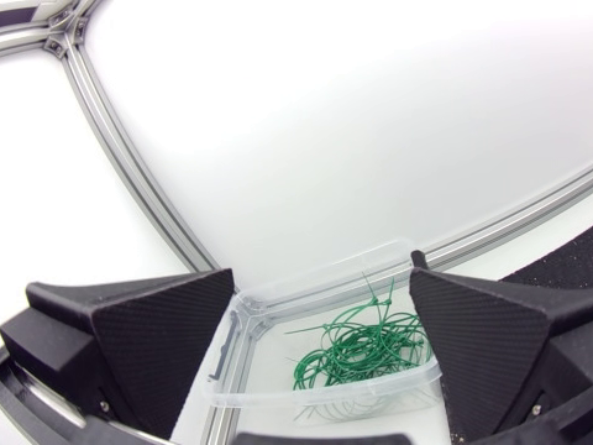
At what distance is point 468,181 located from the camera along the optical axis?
409 mm

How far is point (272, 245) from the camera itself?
1.745 feet

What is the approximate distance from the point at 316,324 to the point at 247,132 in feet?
1.227

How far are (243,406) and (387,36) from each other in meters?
0.500

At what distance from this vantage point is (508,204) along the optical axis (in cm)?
41.8

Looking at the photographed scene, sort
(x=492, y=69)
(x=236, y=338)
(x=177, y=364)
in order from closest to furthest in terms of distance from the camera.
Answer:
(x=177, y=364) < (x=492, y=69) < (x=236, y=338)

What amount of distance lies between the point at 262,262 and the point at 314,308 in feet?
0.455

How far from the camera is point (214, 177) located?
1.544 feet

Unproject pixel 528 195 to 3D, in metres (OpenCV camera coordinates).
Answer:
(0.442, -0.042, 0.401)

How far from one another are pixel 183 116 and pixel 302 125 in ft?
0.661

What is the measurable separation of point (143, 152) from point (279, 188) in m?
0.272

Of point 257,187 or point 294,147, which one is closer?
point 294,147

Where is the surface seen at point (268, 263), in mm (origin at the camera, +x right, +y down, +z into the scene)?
(-56, 83, 558)

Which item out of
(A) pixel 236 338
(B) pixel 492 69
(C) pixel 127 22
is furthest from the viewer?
(A) pixel 236 338

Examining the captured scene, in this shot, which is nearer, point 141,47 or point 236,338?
point 141,47

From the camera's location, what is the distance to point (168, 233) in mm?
495

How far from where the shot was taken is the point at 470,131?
36.6cm

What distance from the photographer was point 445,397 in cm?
27.3

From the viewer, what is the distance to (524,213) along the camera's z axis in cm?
38.8

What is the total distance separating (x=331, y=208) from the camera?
0.472m

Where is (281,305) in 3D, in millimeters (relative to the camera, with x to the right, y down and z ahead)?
(-33, 171, 556)

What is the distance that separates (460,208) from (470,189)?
0.039 m

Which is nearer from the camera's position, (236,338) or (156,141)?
(156,141)
